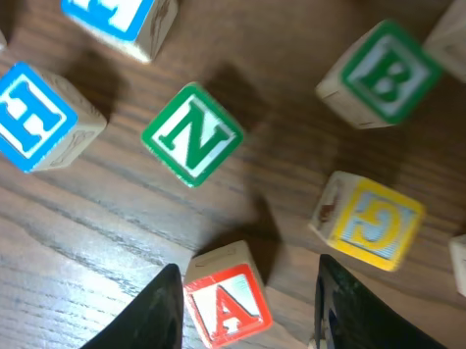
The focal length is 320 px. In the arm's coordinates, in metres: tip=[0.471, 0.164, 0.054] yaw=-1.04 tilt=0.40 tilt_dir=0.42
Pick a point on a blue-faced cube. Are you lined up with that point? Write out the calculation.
Blue-faced cube: at (129, 21)
Spot straight below the gripper: (235, 252)
Gap right in the picture ≈ -0.041 m
Gap up in the picture ≈ 0.089 m
Picture right, in the arm's axes = (cos(yaw), sin(yaw)) = (cos(-1.04), sin(-1.04)) = (0.506, -0.862)
Picture up, in the arm's axes = (-sin(yaw), cos(yaw)) = (0.862, 0.506)
Move = gap right · picture right + gap up · picture up = -0.041 · (0.506, -0.862) + 0.089 · (0.862, 0.506) = (0.056, 0.080) m
Goal = tip + move = (0.471, 0.164) + (0.056, 0.080) = (0.527, 0.244) m
Length of the move = √(0.056² + 0.080²) = 0.098 m
Lined up (within 0.02 m)? 0.098 ≥ 0.02, so no
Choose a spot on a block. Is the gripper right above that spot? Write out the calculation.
Block: at (34, 117)
Spot straight below the gripper: (235, 252)
Gap right in the picture ≈ -0.075 m
Gap up in the picture ≈ 0.053 m
Picture right, in the arm's axes = (cos(yaw), sin(yaw)) = (cos(-1.04), sin(-1.04)) = (0.506, -0.862)
Picture up, in the arm's axes = (-sin(yaw), cos(yaw)) = (0.862, 0.506)
Move = gap right · picture right + gap up · picture up = -0.075 · (0.506, -0.862) + 0.053 · (0.862, 0.506) = (0.008, 0.091) m
Goal = tip + move = (0.471, 0.164) + (0.008, 0.091) = (0.479, 0.255) m
Length of the move = √(0.008² + 0.091²) = 0.091 m
Lined up (within 0.02 m)? 0.091 ≥ 0.02, so no
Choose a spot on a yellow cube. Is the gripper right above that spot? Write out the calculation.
Yellow cube: at (366, 221)
Spot straight below the gripper: (235, 252)
Gap right in the picture ≈ 0.051 m
Gap up in the picture ≈ 0.015 m
Picture right, in the arm's axes = (cos(yaw), sin(yaw)) = (cos(-1.04), sin(-1.04)) = (0.506, -0.862)
Picture up, in the arm's axes = (-sin(yaw), cos(yaw)) = (0.862, 0.506)
Move = gap right · picture right + gap up · picture up = 0.051 · (0.506, -0.862) + 0.015 · (0.862, 0.506) = (0.039, -0.036) m
Goal = tip + move = (0.471, 0.164) + (0.039, -0.036) = (0.510, 0.128) m
Length of the move = √(0.039² + (-0.036)²) = 0.053 m
Lined up (within 0.02 m)? 0.053 ≥ 0.02, so no
